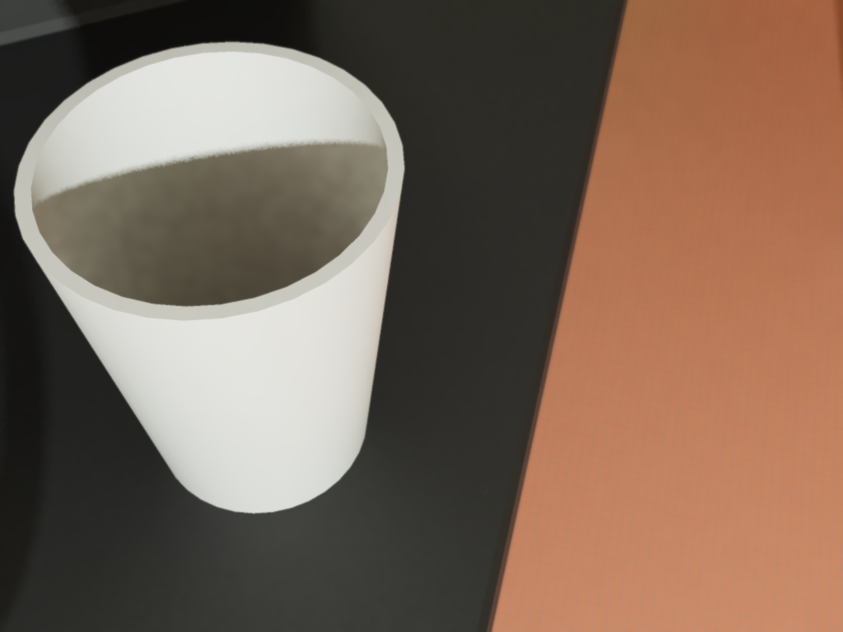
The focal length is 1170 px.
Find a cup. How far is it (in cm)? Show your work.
Position in the image: (222, 225)
Edges: (131, 61), (366, 426)
Size in pixels = √((366 − 131)² + (426 − 61)²) = 434 px
Physical size ≈ 9.6 cm
Distance = focal length × physical size / size in pixels = 1170 × 9.6 / 434 = 25.9 cm
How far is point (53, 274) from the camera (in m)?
0.203
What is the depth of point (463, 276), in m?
0.316
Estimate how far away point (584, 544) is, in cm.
99.6
